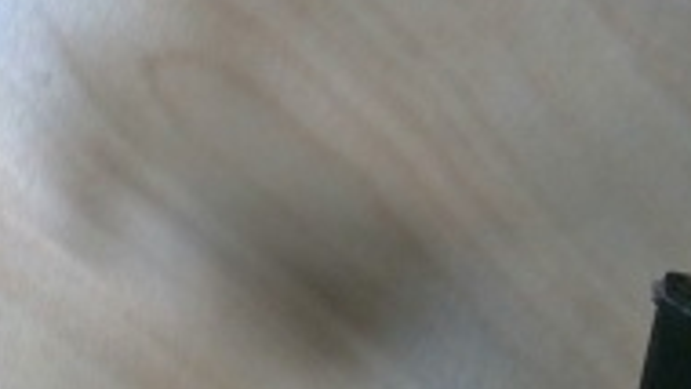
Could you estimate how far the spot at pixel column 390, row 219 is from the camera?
About 12.2 centimeters
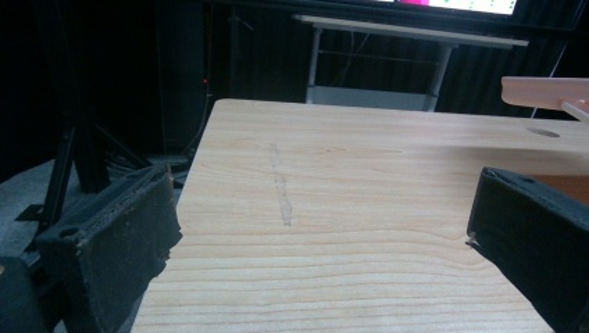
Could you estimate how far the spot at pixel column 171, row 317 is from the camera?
About 15.9 centimeters
